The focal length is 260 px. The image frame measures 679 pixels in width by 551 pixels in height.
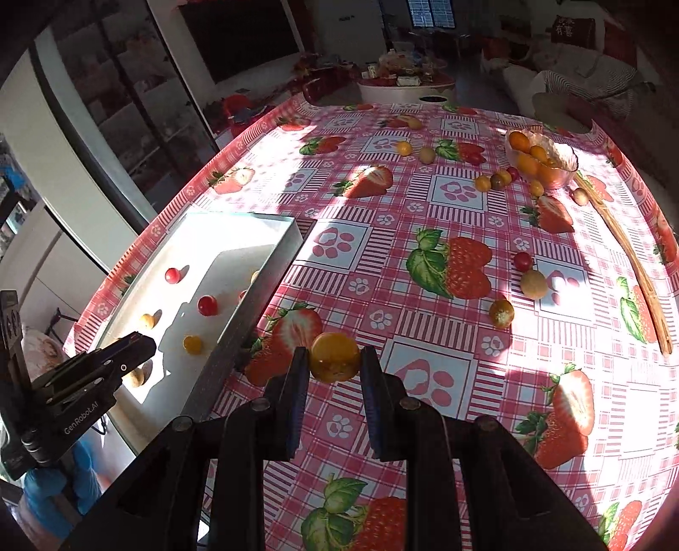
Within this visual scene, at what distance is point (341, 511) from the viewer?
13.4 cm

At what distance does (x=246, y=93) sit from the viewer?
2.081 meters

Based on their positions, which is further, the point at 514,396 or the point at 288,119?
the point at 288,119

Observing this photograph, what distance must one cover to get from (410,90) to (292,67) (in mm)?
2422

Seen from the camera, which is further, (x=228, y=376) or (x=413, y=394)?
(x=228, y=376)

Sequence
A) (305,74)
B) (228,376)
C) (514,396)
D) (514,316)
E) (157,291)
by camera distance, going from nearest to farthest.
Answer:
(514,396) < (514,316) < (228,376) < (157,291) < (305,74)

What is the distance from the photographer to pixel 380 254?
0.256 metres

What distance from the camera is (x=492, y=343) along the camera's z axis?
17.8 centimetres

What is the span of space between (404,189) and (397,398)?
11.48 inches

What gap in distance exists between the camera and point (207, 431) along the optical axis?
0.064 m

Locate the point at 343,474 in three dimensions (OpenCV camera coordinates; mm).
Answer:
(8, 131, 152)

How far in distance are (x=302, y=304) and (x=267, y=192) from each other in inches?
8.92

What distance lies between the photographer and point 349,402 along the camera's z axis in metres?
0.183

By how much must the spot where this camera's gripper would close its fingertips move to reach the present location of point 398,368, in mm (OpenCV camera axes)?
(49, 24, 59)

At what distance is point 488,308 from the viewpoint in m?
0.195

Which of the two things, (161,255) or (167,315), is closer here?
(167,315)

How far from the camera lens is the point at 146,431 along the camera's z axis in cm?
19.2

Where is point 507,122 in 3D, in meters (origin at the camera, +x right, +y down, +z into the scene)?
(0.378, -0.361, 0.381)

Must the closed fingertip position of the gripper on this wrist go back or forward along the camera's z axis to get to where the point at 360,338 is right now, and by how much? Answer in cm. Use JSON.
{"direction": "forward", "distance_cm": 8.2}

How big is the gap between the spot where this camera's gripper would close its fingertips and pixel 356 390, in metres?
0.072

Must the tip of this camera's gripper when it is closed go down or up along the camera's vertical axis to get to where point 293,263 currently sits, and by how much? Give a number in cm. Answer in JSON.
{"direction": "up", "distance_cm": 6.4}

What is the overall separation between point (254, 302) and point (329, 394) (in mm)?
108

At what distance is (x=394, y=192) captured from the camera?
0.309 metres

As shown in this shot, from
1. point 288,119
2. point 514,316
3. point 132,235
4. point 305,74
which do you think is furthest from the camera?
point 305,74

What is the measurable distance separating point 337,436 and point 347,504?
0.179 ft

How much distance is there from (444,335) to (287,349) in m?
0.132

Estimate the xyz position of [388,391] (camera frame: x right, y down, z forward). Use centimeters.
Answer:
(1.9, 3.4, 8.1)
